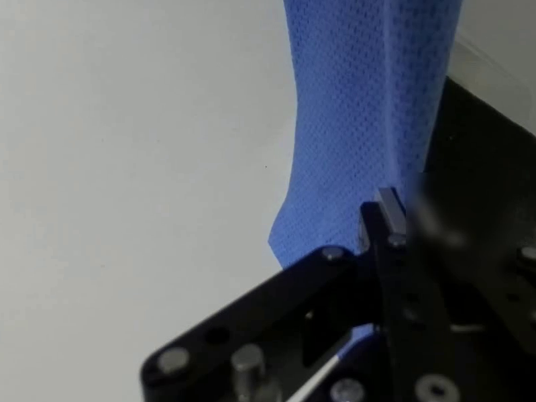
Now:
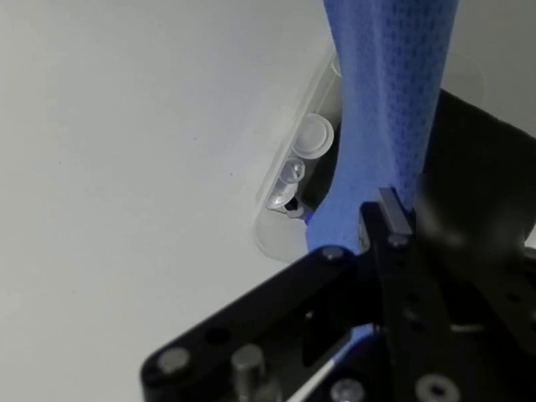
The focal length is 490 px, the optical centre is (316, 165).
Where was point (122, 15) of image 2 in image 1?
[184, 3]
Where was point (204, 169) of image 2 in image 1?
[246, 160]
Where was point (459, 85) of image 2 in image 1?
[505, 97]
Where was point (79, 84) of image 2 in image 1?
[135, 68]
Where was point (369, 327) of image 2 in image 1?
on the gripper
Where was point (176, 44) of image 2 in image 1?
[233, 36]
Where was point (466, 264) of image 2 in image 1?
on the gripper
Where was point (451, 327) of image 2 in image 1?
on the gripper
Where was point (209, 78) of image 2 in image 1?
[261, 71]
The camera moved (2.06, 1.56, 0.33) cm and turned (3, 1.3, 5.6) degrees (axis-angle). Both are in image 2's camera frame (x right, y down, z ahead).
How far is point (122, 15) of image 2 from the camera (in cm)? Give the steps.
Match in image 1: (184, 3)
Lens distortion: small
With the camera's turn undone = (184, 3) rotated by (-3, -1.3, -5.6) degrees = (160, 44)
Parallax in x = 160 − 122 = 38 px
Pixels from centre = 160 − 316 = -156 px
Depth = (focal length × move right − pixels from centre × move ahead) / parallax = (490 × 2.06 − (-156) × 0.33) / 38 = (1009.4 − (-51.48)) / 38 = 1060.88 / 38 = 27.9 cm
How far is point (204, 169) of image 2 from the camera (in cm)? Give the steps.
Match in image 1: (246, 160)
Lens distortion: small
With the camera's turn undone = (246, 160) rotated by (-3, -1.3, -5.6) degrees = (236, 193)
Parallax in x = 236 − 204 = 32 px
Pixels from centre = 236 − 316 = -80 px
Depth = (focal length × move right − pixels from centre × move ahead) / parallax = (490 × 2.06 − (-80) × 0.33) / 32 = (1009.4 − (-26.4)) / 32 = 1035.8 / 32 = 32.4 cm
